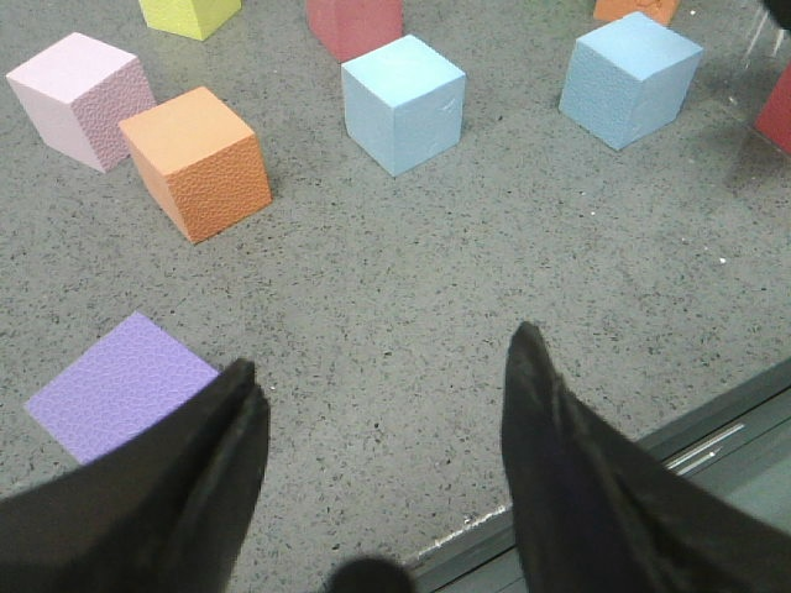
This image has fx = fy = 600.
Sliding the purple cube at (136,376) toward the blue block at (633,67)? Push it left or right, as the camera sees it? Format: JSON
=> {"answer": "right"}
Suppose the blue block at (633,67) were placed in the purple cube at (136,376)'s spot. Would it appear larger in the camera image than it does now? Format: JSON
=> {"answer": "yes"}
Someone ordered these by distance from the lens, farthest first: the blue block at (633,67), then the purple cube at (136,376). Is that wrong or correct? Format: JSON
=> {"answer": "correct"}
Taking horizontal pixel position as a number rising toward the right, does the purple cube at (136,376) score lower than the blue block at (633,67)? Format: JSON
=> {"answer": "yes"}
